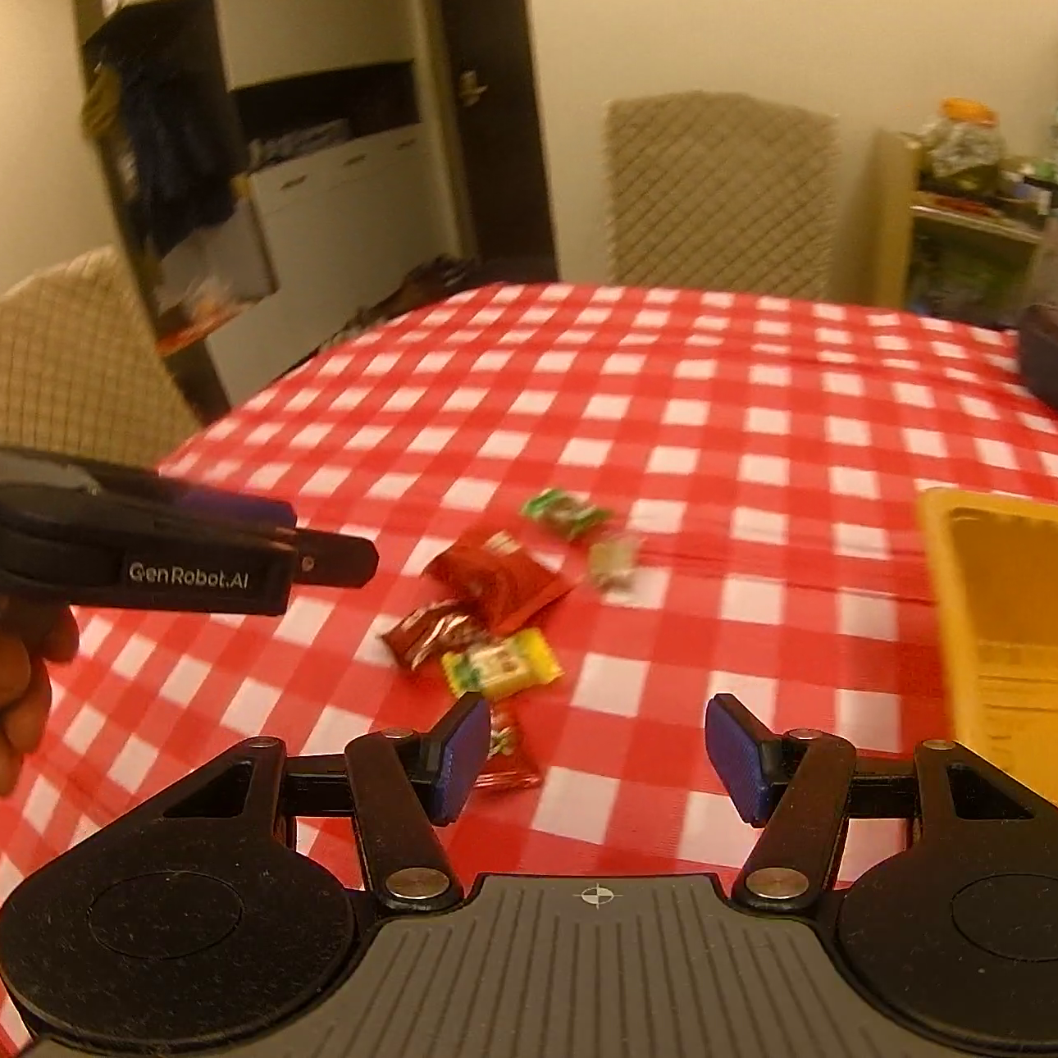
Prompt: Which way, left or right, should the robot turn its wrist to bring the orange plastic bin at pixel (959, 615) to the middle of the picture?
Response: right

Prompt: Trimming one side off the image so that the part of the orange plastic bin at pixel (959, 615) is cut out, which side goes, the left or right?
Response: right

